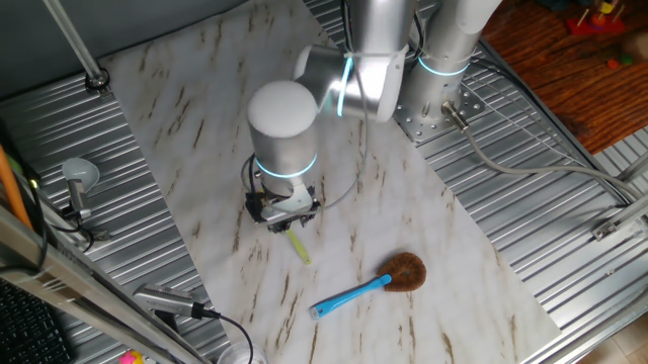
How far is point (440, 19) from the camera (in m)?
0.974
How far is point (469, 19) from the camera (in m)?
0.927
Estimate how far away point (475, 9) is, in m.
0.900
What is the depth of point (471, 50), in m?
1.032
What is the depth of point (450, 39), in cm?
99.1
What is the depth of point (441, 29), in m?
0.985
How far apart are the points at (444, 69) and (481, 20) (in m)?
0.144
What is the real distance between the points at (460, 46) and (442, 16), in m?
0.077
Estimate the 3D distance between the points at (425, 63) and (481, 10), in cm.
19.6
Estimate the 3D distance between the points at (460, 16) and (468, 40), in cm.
8.2
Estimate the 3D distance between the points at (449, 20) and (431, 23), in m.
0.057
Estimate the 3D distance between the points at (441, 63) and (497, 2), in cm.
17.5
